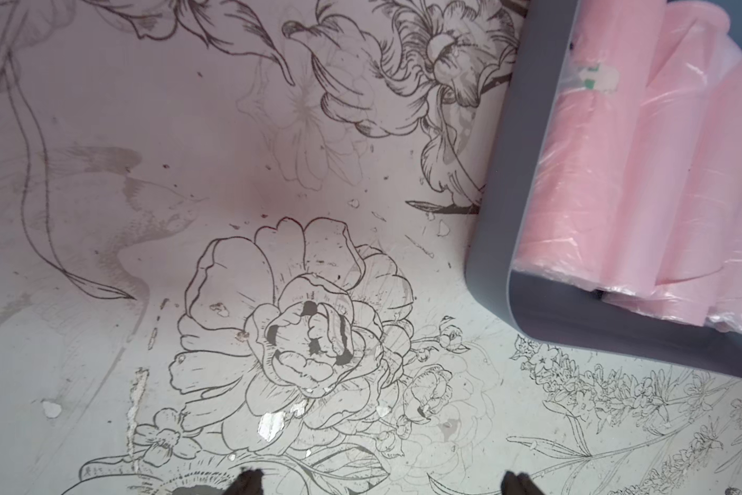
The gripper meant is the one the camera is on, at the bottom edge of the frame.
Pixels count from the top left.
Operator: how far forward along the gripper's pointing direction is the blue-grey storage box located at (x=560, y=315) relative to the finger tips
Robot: That'd be 12.3 centimetres.
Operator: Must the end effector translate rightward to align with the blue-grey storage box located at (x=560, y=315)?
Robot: Yes
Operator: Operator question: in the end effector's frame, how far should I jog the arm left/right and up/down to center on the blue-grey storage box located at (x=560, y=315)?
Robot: Go 10.4 centimetres to the right and 2.0 centimetres down.
